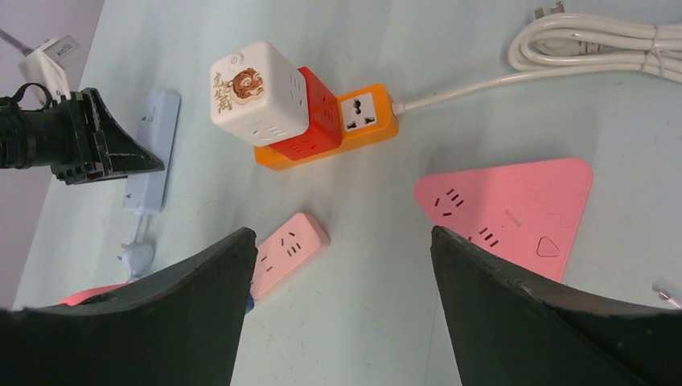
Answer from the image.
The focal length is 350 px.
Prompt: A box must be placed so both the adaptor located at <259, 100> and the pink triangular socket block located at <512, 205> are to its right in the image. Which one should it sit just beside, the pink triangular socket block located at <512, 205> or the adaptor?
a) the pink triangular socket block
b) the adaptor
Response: b

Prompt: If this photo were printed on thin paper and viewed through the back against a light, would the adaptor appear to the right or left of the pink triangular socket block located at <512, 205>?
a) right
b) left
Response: a

